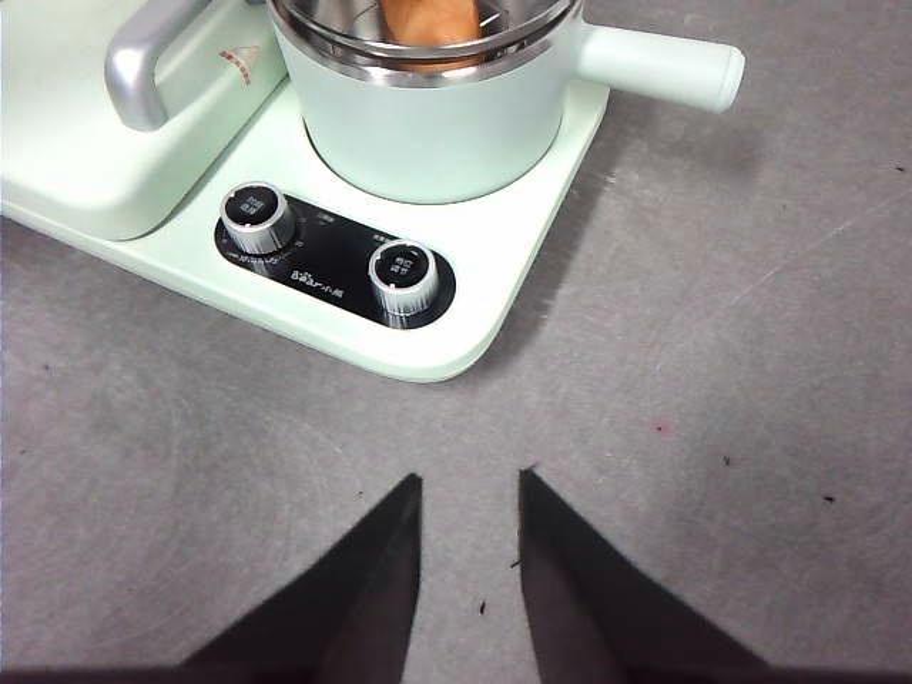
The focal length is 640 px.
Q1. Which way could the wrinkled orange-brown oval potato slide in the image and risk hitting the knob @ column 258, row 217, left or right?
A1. left

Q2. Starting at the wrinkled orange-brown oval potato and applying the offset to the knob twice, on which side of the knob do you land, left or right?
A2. left

